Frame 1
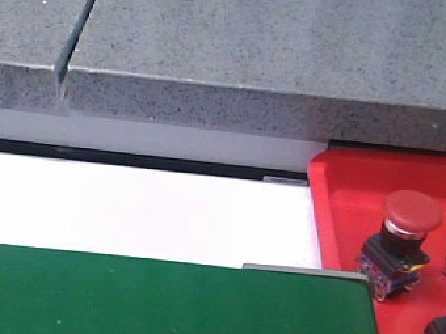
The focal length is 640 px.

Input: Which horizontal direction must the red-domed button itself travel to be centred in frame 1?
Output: left
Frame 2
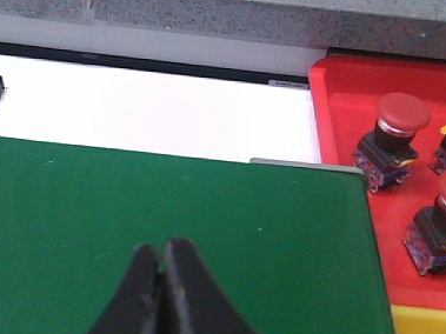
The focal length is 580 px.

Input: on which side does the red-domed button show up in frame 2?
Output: right
